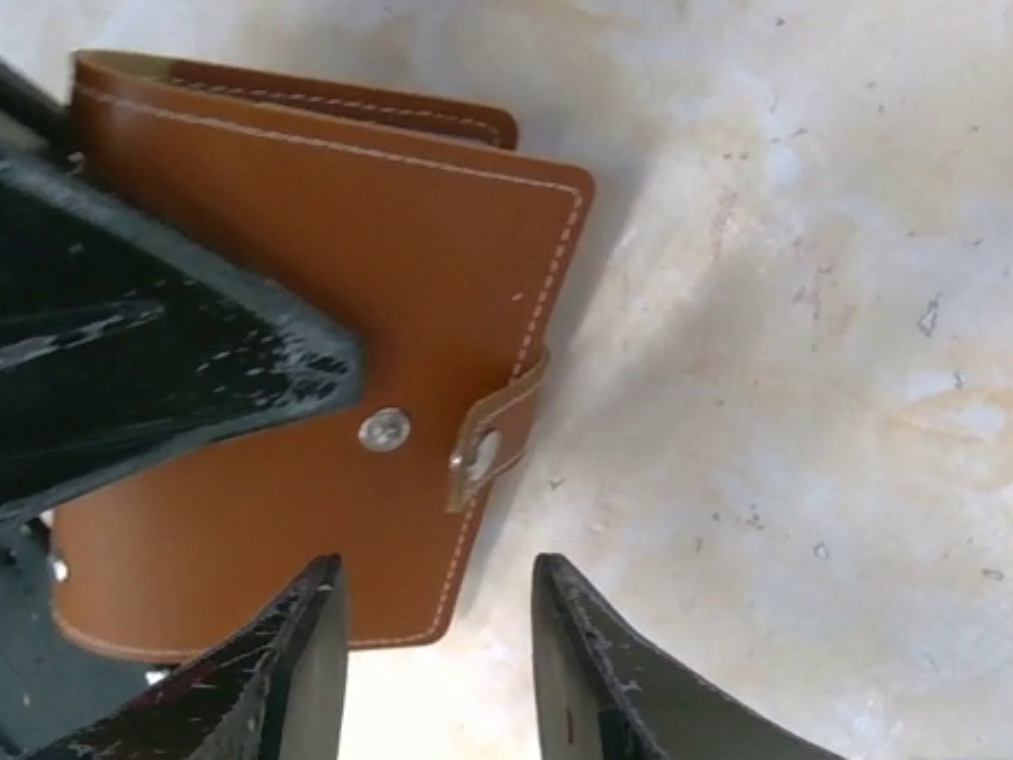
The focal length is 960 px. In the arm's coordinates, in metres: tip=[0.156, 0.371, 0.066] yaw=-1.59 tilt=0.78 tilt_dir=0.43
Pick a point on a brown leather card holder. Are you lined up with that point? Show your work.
Brown leather card holder: pixel (357, 190)
Spot straight below the gripper: (546, 497)
Offset right in the picture ≈ -0.013 m
Offset up in the picture ≈ 0.058 m
Picture right, in the arm's axes = (cos(yaw), sin(yaw)) = (cos(-1.59), sin(-1.59)) = (-0.019, -1.000)
Picture up, in the arm's axes = (-sin(yaw), cos(yaw)) = (1.000, -0.019)
Move = offset right * picture right + offset up * picture up = -0.013 * (-0.019, -1.000) + 0.058 * (1.000, -0.019) = (0.058, 0.012) m
New position = tip + move = (0.156, 0.371) + (0.058, 0.012) = (0.214, 0.383) m
Length of the move = sqrt(0.058^2 + 0.012^2) = 0.059 m
Lined up (within 0.02 m)? 0.059 >= 0.02, so no
